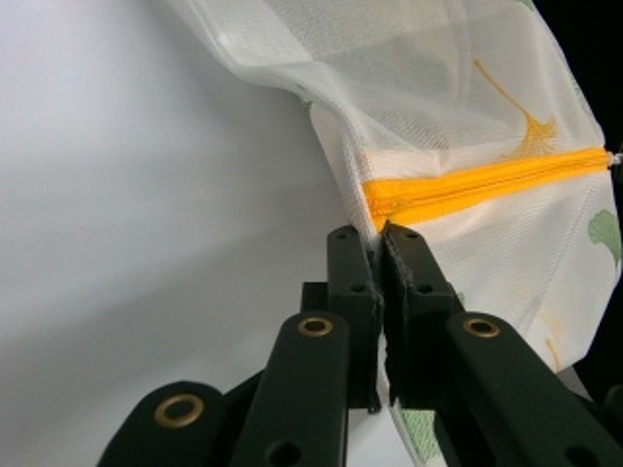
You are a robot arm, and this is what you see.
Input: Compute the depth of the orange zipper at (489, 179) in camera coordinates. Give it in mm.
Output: Approximately 168 mm.
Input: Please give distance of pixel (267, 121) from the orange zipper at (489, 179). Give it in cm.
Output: Approximately 10 cm.
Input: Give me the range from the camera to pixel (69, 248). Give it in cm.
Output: Approximately 12 cm.
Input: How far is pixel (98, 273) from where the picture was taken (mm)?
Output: Approximately 124 mm.
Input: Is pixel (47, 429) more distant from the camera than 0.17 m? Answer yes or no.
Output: No.
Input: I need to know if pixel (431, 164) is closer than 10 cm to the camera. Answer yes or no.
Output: No.
